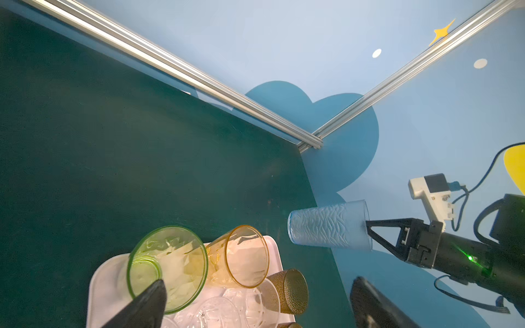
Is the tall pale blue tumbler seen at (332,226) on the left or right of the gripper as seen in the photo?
right
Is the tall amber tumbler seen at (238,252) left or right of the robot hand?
left
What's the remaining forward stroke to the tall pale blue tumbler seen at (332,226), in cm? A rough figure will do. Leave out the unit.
20
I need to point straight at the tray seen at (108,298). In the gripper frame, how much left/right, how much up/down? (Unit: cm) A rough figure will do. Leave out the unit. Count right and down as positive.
(-21, 16)
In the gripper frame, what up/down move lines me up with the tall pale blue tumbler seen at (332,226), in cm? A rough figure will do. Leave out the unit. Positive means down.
15
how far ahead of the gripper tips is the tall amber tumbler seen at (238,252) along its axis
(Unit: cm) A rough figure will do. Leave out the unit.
14
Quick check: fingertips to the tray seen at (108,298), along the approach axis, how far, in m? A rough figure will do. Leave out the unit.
0.09
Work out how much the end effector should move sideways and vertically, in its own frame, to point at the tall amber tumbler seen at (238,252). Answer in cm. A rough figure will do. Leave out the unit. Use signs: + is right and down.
(-3, 14)
